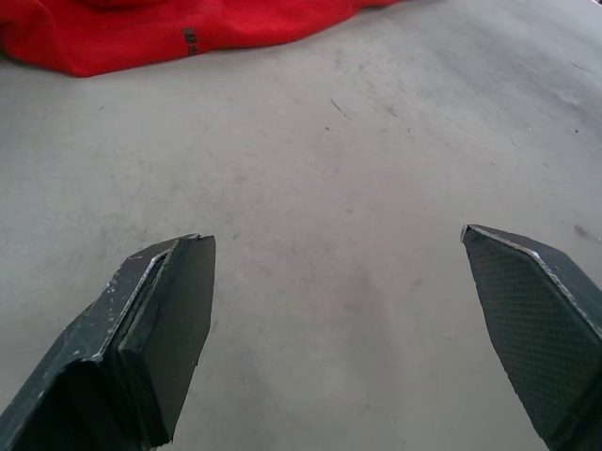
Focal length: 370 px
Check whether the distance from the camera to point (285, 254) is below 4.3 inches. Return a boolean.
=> false
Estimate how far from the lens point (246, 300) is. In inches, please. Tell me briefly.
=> That's 4.9 inches.
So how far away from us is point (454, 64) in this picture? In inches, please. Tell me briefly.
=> Around 10.9 inches.
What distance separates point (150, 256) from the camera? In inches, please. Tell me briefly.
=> Roughly 2.9 inches from the viewpoint.
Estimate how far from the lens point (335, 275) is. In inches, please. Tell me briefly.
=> Depth: 5.5 inches.
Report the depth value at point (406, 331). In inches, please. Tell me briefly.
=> Estimated at 5.2 inches.
